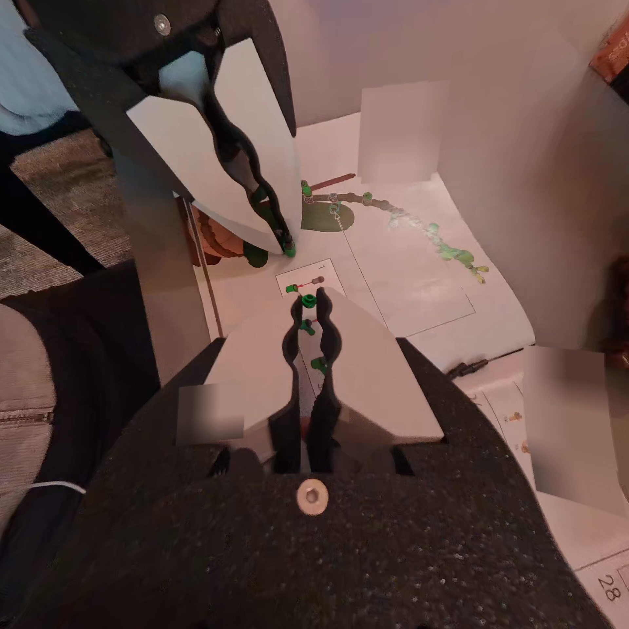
Q1. Check: pixel (440, 258) nearer than 0.4 m to camera?
A1. yes

Q2. Estimate how far from the lens pixel (459, 414) is. [m] Leave out the unit.
A2. 0.068

Q3. Give an estimate of the distance between pixel (132, 282) and pixel (388, 18). [m] Leave out the unit.
A3. 0.361

